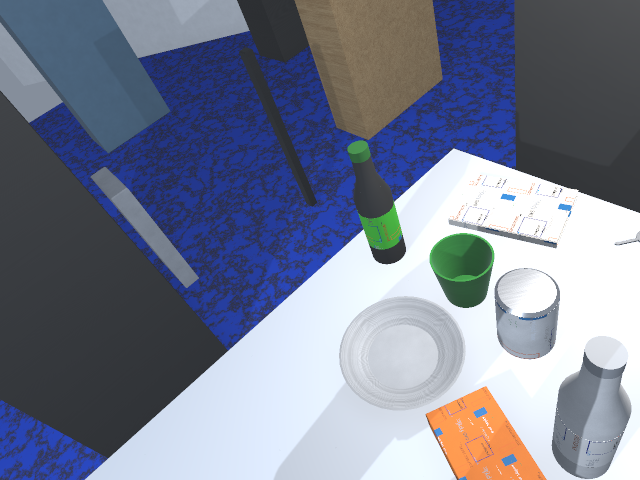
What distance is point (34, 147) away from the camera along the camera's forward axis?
3.415 feet

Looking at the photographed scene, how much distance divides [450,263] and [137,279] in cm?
96.3

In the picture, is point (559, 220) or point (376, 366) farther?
point (559, 220)

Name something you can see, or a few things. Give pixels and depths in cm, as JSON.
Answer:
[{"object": "bottle", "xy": [592, 410], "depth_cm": 41.3}, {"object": "can", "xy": [527, 312], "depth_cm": 55.0}]

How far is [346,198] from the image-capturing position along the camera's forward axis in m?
2.14

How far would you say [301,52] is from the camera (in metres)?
3.35

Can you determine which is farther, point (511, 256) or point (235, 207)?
point (235, 207)

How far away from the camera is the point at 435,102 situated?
2.43 m

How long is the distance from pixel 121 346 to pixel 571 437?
127.8 centimetres

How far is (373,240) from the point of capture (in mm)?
768

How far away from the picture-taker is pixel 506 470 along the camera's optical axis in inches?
20.07

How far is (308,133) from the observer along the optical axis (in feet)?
8.55

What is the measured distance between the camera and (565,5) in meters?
0.83

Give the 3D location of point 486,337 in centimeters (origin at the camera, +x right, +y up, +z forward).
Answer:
(23.7, -13.9, 66.2)

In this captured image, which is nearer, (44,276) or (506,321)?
(506,321)

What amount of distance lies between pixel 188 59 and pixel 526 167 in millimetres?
3495

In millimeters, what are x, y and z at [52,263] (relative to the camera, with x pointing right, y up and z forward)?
(-674, -59, 1173)

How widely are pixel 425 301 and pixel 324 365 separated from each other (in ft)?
0.60
